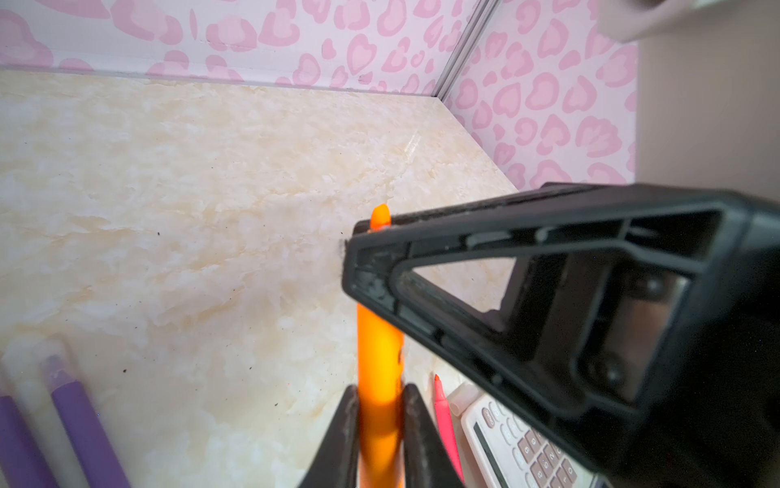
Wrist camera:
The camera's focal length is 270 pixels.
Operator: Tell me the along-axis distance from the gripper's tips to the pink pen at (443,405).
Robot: about 125 mm
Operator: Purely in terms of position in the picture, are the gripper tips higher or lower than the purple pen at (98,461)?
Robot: higher
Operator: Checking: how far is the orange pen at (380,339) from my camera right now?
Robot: about 80 mm
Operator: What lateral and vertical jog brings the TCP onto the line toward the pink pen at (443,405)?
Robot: 69 mm right, 186 mm down
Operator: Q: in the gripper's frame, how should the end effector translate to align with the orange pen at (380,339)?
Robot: 1 mm right, 29 mm up
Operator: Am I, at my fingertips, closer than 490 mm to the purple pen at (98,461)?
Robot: yes
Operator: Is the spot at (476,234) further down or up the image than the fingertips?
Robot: up
